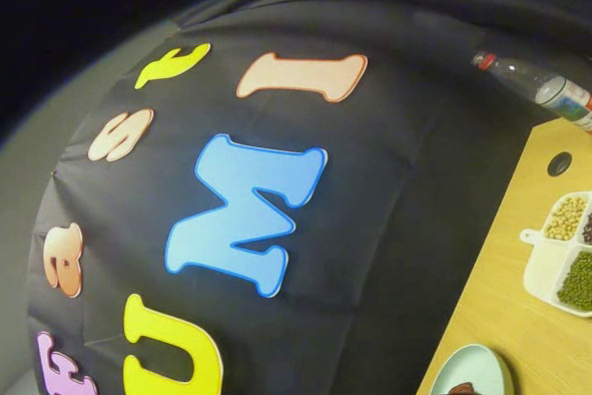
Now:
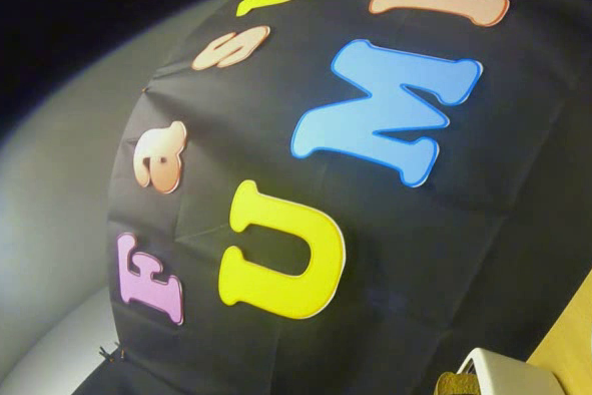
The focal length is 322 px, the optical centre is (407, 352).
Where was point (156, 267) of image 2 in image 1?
[72, 367]
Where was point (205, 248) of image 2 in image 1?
[109, 354]
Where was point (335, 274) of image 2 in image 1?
[216, 381]
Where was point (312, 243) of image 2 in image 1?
[193, 354]
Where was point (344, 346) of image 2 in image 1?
out of view
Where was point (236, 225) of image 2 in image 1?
[130, 336]
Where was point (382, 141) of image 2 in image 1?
[238, 254]
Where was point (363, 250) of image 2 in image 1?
[238, 355]
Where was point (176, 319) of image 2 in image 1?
out of view
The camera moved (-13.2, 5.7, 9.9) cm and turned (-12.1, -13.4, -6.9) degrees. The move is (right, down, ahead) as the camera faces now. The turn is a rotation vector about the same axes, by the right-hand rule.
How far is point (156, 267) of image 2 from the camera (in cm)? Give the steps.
Same point in image 1: (72, 367)
Lens distortion: too large to triangulate
Depth ~ 68.7 cm
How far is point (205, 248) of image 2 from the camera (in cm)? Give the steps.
Same point in image 1: (109, 354)
Lens distortion: too large to triangulate
Depth ~ 65.0 cm
